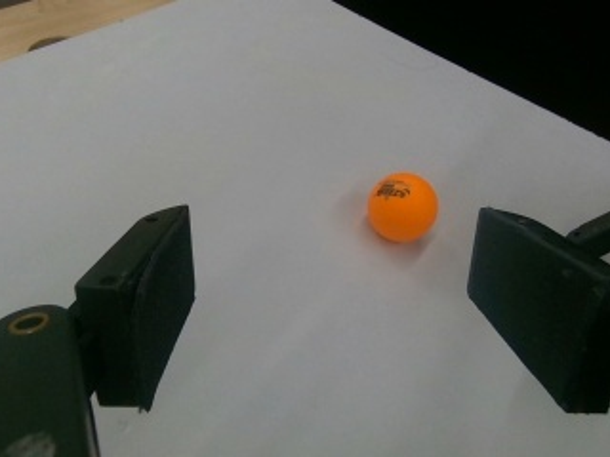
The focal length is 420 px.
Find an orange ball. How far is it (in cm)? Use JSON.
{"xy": [403, 206], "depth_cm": 22.5}
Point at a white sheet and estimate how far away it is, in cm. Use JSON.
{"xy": [172, 115], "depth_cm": 28.7}
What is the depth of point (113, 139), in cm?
26.3
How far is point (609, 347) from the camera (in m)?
0.071
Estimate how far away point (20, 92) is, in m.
0.274
